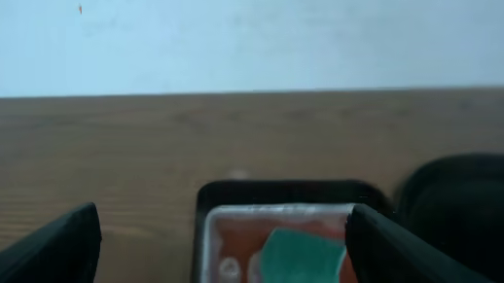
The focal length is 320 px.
Input: What tool-frame translation puts the tip on the sponge @ (300,259), in inches?
Output: right 2.4 inches; down 5.9 inches; forward 4.1 inches
Input: How far apart are the fingertips and the tray @ (290,194), in inches?
Output: 10.1 inches
